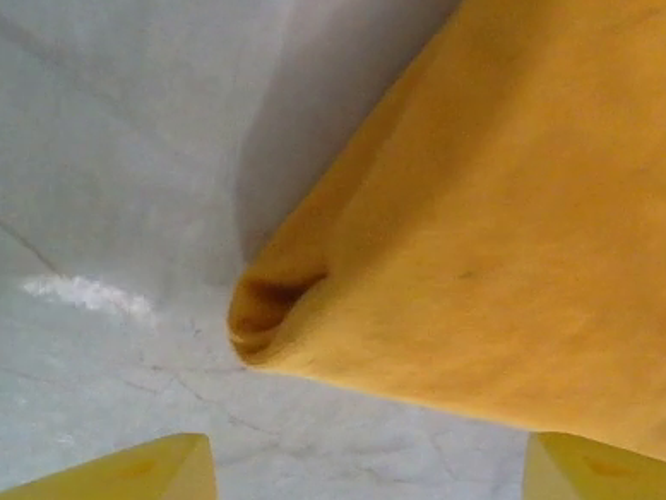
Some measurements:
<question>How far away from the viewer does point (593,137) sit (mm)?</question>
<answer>~112 mm</answer>
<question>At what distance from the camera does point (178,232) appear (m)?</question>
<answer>~0.105 m</answer>
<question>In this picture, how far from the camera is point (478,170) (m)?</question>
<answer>~0.102 m</answer>
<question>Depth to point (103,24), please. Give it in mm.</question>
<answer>~82 mm</answer>
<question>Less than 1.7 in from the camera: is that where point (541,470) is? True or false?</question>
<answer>false</answer>
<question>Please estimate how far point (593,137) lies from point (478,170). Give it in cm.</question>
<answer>~2.5 cm</answer>
